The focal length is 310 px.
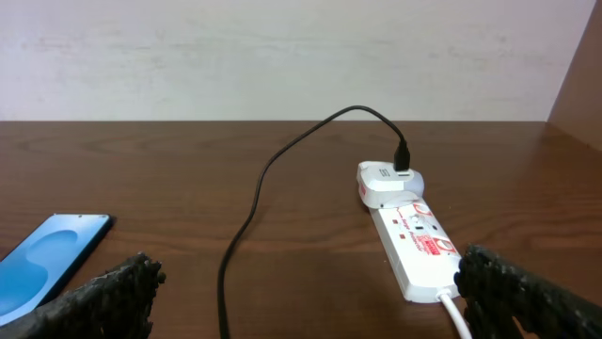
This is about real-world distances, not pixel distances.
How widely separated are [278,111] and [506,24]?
0.441 m

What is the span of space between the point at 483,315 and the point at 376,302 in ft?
0.676

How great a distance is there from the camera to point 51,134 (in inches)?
21.86

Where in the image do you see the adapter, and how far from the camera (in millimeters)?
(388, 184), 333 millimeters

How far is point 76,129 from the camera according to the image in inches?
22.55

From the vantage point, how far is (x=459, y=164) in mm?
483

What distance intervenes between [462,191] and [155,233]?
0.397 metres

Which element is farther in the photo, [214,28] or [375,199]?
[214,28]

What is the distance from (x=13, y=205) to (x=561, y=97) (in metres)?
0.925

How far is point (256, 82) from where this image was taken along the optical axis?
1.900ft

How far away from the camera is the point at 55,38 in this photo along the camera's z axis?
20.61 inches

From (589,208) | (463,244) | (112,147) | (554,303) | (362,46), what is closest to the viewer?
(554,303)

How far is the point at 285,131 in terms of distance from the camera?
1.899 ft

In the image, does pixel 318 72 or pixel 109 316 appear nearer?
pixel 109 316

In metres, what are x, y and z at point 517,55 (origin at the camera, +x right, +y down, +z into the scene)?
(0.414, -0.213, 0.570)

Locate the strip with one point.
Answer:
(413,246)

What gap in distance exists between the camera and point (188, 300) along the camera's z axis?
0.886ft

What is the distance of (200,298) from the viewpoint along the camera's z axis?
272mm

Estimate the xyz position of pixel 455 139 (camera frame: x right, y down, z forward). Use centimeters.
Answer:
(28.9, -5.1, 55.7)
